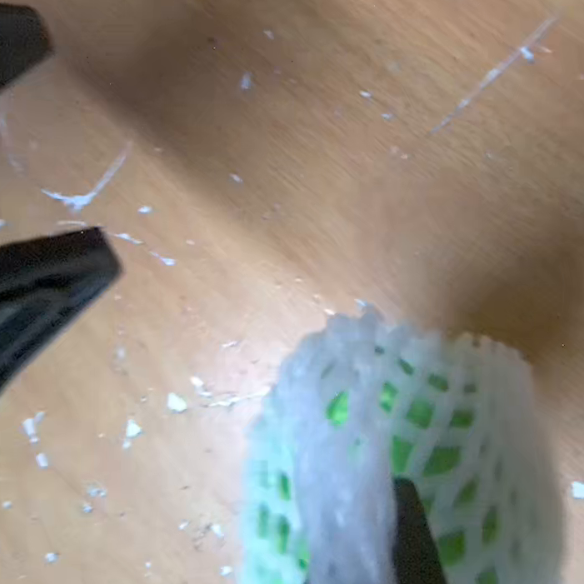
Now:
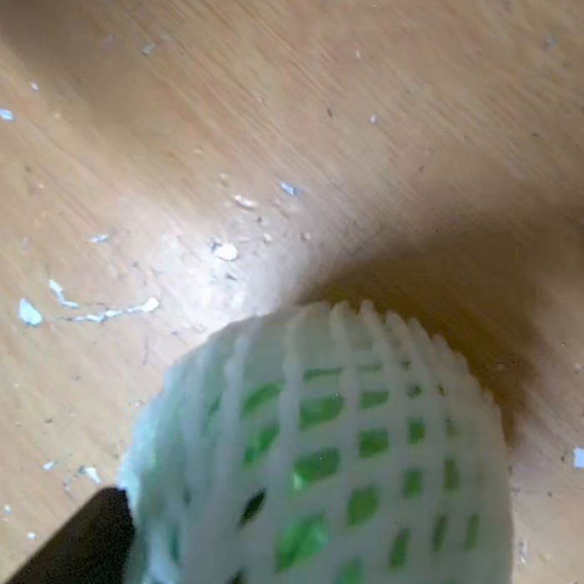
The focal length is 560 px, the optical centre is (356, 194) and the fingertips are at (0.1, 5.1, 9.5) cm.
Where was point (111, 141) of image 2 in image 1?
[239, 275]
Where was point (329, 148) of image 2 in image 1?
[387, 274]
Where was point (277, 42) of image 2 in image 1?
[351, 207]
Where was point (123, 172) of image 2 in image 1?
[247, 296]
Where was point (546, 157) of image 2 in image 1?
[530, 273]
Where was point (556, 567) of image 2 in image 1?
[572, 582]
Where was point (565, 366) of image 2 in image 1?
[559, 419]
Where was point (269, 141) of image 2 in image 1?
[346, 271]
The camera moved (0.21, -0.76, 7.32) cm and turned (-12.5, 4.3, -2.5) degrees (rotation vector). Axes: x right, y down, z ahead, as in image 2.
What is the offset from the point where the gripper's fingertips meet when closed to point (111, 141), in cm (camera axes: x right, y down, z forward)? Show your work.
Match in image 1: (239, 275)
Lens distortion: small
With the camera's turn undone = (239, 275) rotated by (12.5, -4.3, 2.5) degrees = (194, 146)
Shift in x = 194 - 111 = 83 px
Pixels from centre = 194 - 356 = -162 px
Depth = (focal length · move right - pixels from centre · move ahead) / shift = (560 · 0.21 - (-162) · 7.32) / 83 = (117.6 - (-1185.84)) / 83 = 1303.44 / 83 = 15.7 cm
Right of the camera = (x - centre x) · depth / focal length = (111 - 356) · 15.7 / 560 = -6.9 cm
Down from the camera = (y - centre y) · depth / focal length = (141 - 194) · 15.7 / 560 = -1.5 cm
From the fingertips = (right, down, depth) - fingertips = (-6.9, -1.5, 15.7) - (0.1, 5.1, 9.5) = (-7.0, -6.6, 6.2) cm
Between the fingers? no
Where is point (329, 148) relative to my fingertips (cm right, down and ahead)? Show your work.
Match in image 1: (387, 274)
Lens distortion: small
With the camera's turn undone = (387, 274) rotated by (12.5, -4.3, 2.5) degrees = (344, 152)
Shift in x = 344 - 329 = 15 px
Pixels from centre = 344 - 356 = -12 px
Depth = (focal length · move right - pixels from centre · move ahead) / shift = (560 · 0.21 - (-12) · 7.32) / 15 = (117.6 - (-87.84)) / 15 = 205.44 / 15 = 13.7 cm
Right of the camera = (x - centre x) · depth / focal length = (329 - 356) · 13.7 / 560 = -0.7 cm
Down from the camera = (y - centre y) · depth / focal length = (148 - 194) · 13.7 / 560 = -1.1 cm
From the fingertips = (right, down, depth) - fingertips = (-0.7, -1.1, 13.7) - (0.1, 5.1, 9.5) = (-0.8, -6.2, 4.2) cm
Between the fingers? no
